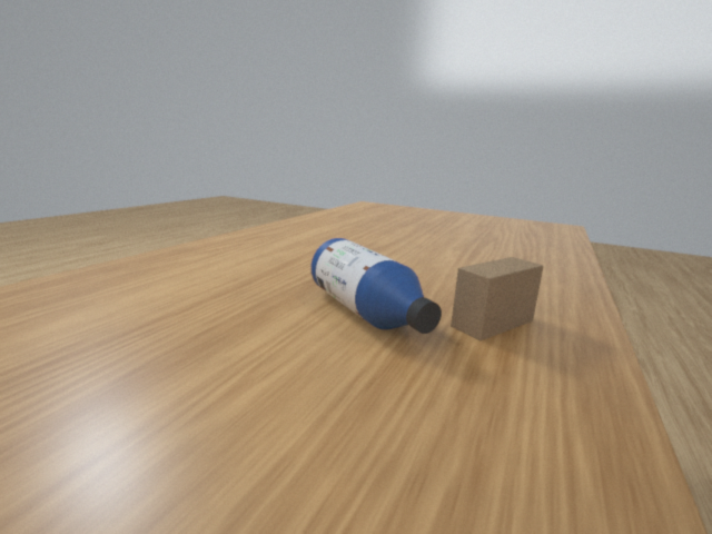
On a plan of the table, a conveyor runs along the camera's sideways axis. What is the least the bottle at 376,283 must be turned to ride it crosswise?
32 deg

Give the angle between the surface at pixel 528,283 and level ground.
90 deg

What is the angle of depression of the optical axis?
17 deg

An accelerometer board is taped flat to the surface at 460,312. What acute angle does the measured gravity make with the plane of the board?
0 deg

